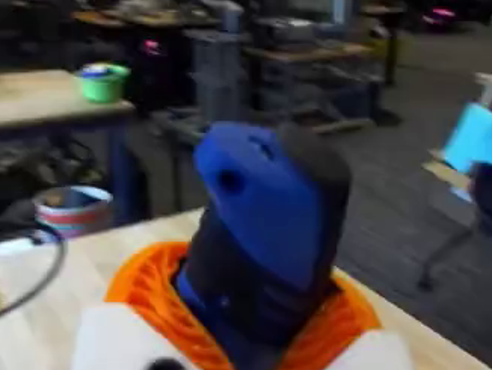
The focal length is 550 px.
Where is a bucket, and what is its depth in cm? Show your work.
Position in the image: (100, 76)
Endpoints: (80, 83), (124, 83)
Span in pixels = 124 - 80 = 44 px
True span ~ 18.9 cm
Depth = focal length * true span / span in pixels = 550 * 18.9 / 44 = 236.2 cm
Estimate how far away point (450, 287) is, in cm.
262.4
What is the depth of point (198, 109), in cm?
435.0
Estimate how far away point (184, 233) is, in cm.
107.0
